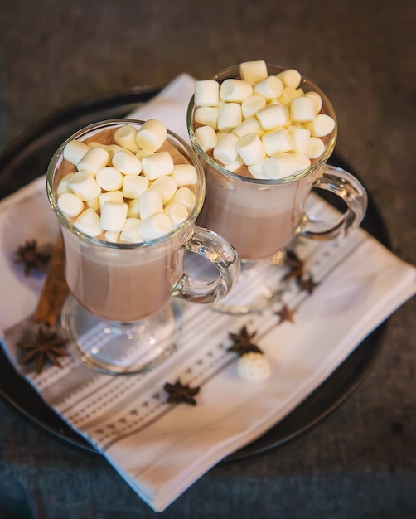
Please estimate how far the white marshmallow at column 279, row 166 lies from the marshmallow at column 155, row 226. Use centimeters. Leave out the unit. 7.6
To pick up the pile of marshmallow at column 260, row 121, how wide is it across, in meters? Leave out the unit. 0.073
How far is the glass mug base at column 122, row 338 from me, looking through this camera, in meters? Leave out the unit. 0.585
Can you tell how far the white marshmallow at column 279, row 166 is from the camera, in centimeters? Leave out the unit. 49.2
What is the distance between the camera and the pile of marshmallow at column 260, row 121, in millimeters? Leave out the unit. 506
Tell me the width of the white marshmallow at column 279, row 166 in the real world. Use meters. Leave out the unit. 0.012
